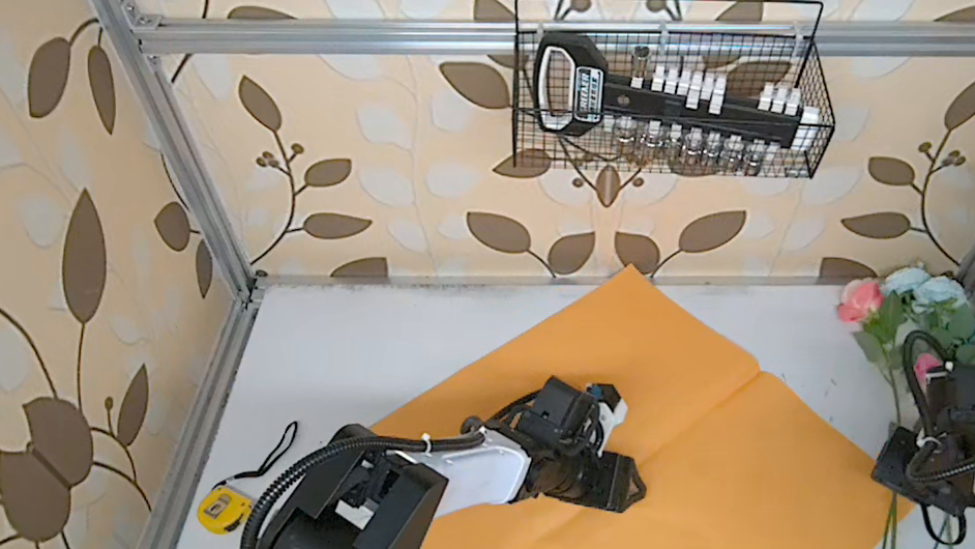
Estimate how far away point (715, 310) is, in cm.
120.6
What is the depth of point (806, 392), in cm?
108.9
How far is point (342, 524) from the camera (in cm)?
55.0
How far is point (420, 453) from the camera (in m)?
0.592
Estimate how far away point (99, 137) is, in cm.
92.3
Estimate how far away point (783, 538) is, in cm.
91.1
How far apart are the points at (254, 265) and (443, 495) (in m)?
0.852
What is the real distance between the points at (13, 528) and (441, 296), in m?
0.637
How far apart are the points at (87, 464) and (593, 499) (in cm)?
59.6
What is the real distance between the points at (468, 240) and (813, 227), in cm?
54.1
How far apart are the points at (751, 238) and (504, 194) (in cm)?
39.6
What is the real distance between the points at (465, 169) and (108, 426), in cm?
57.4
